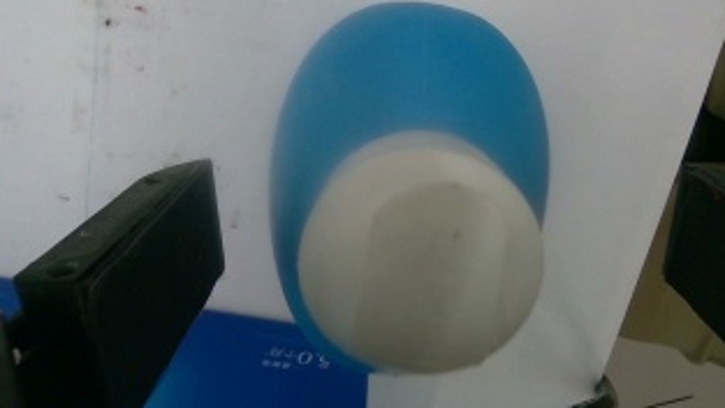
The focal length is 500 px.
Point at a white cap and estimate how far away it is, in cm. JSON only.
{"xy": [420, 246], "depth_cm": 5.4}
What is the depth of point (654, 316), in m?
0.42
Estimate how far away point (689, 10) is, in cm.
23.9
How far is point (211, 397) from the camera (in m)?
0.22
